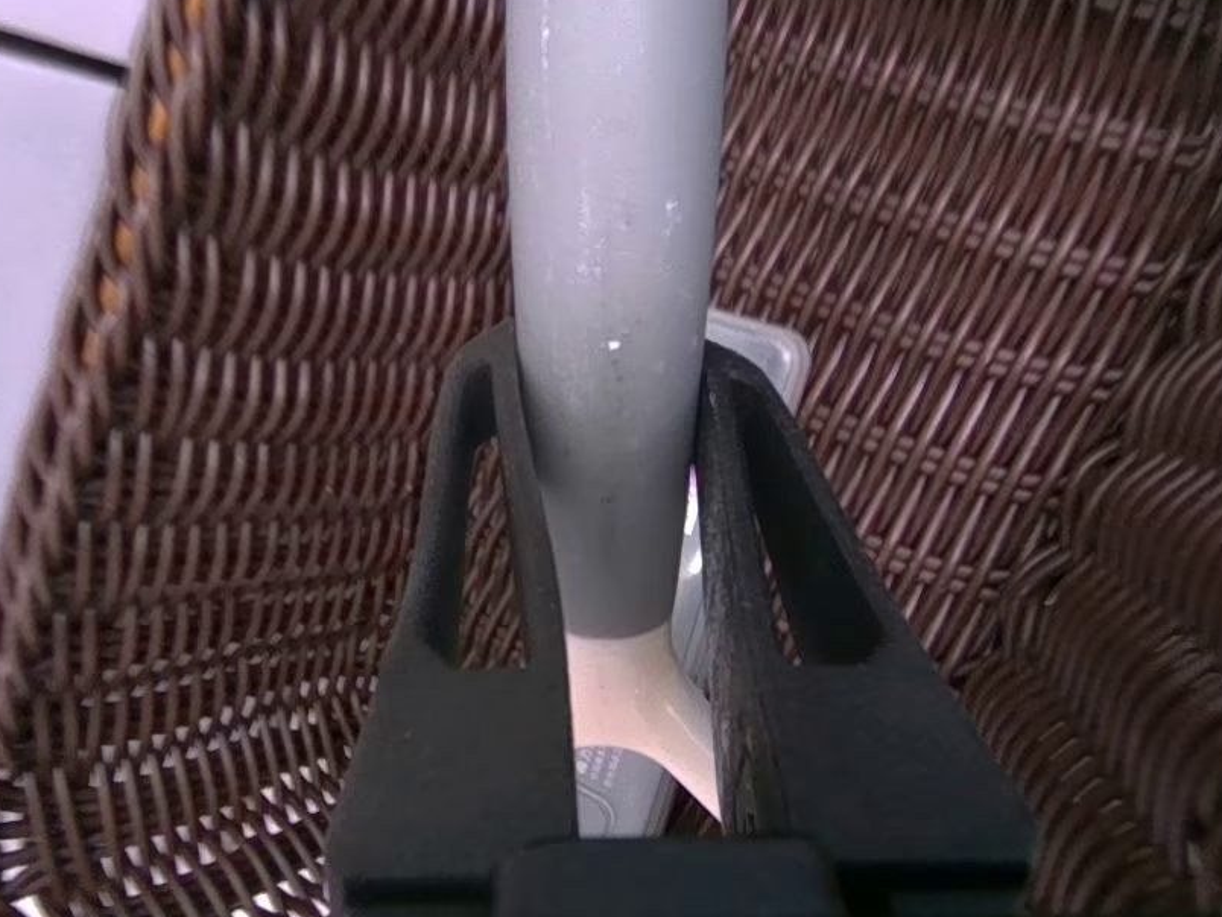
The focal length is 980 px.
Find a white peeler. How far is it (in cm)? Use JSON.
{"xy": [614, 152], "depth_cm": 9.8}
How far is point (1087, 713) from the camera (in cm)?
15.1
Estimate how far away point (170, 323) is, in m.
0.177
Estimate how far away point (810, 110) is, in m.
0.206
